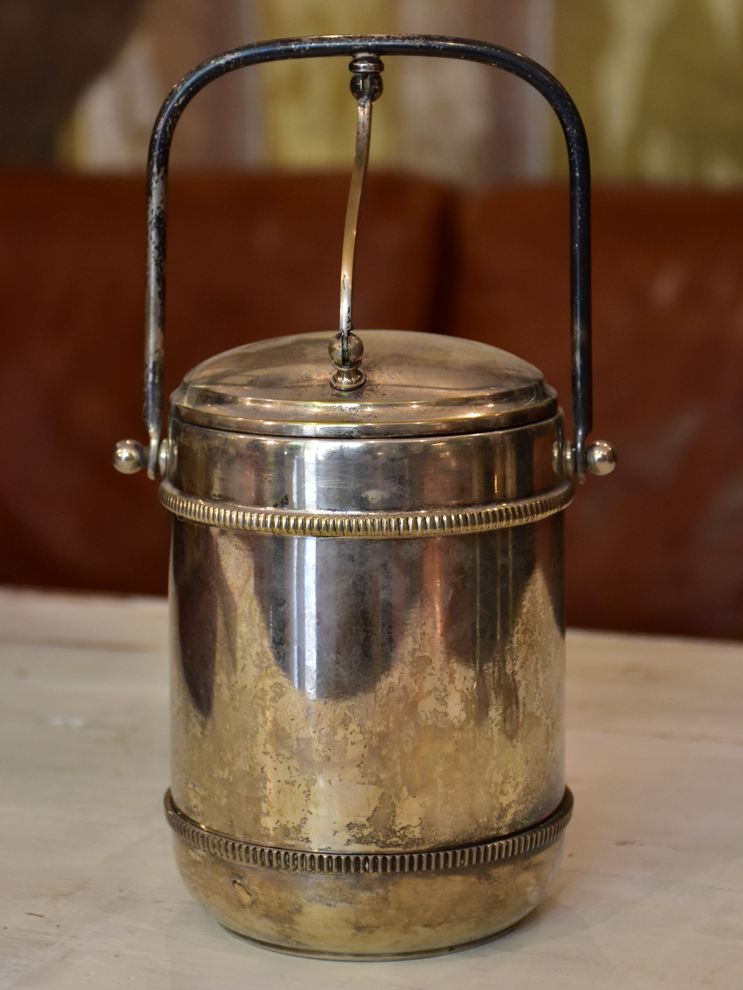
Input: I'm curious how wide the cylindrical metal body located at (369, 681) is. In inches, please.
Output: I'd estimate 5.2 in.
Input: Actual length of the cylindrical metal body located at (369, 681), please. In inches, please.
Output: around 8.3 in
Input: In three-dimensional space, how far apart are the domed metal lid located at (375, 407) and the cylindrical metal body located at (369, 681) (inches)?
Output: That's roughly 3.6 in.
Input: Next: overall length of the domed metal lid located at (375, 407). In inches, please.
Output: That's around 5.1 in.
